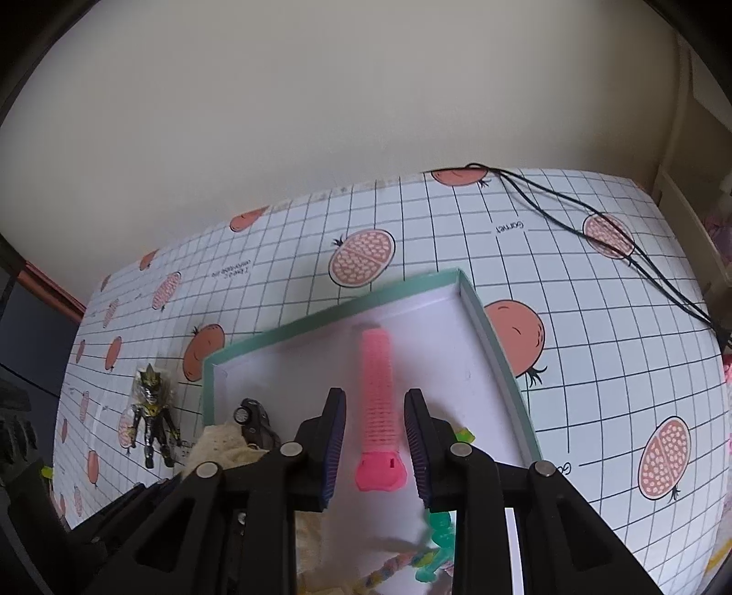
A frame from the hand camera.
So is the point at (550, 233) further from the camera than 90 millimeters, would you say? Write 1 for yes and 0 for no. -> 1
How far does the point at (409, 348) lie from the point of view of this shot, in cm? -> 20
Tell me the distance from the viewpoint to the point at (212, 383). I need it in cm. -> 22
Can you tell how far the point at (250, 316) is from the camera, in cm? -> 27
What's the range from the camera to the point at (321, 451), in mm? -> 80
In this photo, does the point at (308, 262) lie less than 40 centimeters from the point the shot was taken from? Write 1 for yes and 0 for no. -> 1
